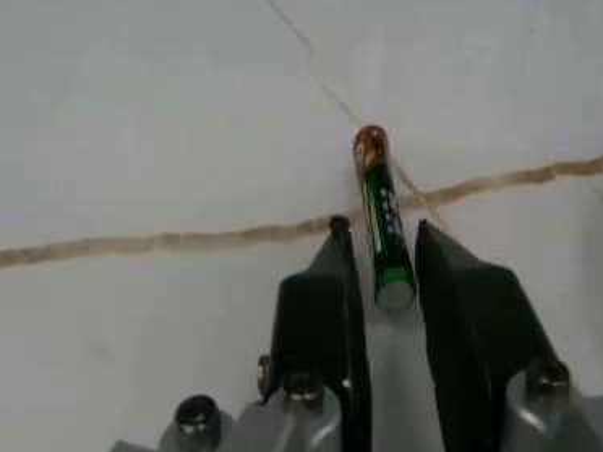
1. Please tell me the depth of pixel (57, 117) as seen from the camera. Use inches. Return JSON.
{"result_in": 6.3}
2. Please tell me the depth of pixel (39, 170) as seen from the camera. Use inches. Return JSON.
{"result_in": 5.8}
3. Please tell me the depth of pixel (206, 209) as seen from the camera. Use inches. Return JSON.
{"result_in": 5.4}
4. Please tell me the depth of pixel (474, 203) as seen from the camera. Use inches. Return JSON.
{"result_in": 5.2}
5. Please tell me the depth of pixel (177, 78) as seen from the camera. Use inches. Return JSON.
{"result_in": 6.6}
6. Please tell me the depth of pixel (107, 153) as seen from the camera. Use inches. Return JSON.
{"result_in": 5.9}
